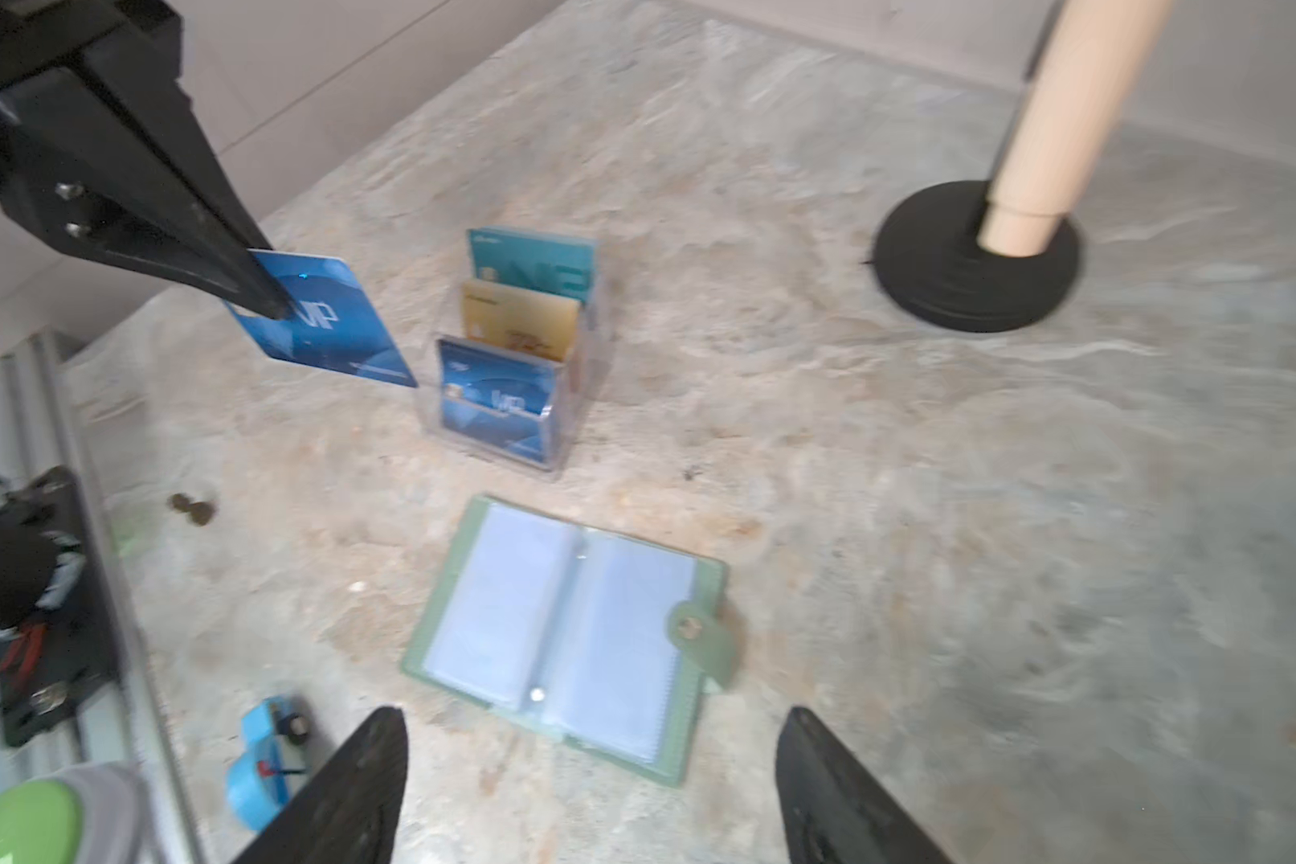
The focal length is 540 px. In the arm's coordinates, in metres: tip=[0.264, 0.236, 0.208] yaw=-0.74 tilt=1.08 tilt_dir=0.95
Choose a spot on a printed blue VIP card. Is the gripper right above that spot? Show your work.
Printed blue VIP card: at (329, 323)
Where the gripper would land: (665, 793)
Offset right in the picture ≈ -0.096 m
Offset up in the picture ≈ 0.130 m
Picture right, in the arm's axes = (cos(yaw), sin(yaw)) = (cos(-0.74), sin(-0.74)) = (0.738, -0.674)
Picture up, in the arm's axes = (-sin(yaw), cos(yaw)) = (0.674, 0.738)
Move = offset right · picture right + offset up · picture up = -0.096 · (0.738, -0.674) + 0.130 · (0.674, 0.738) = (0.017, 0.161) m
Goal = tip + move = (0.264, 0.236) + (0.017, 0.161) = (0.281, 0.397) m
Distance to move = √(0.017² + 0.161²) = 0.162 m
Lined up (within 0.02 m)? 0.162 ≥ 0.02, so no
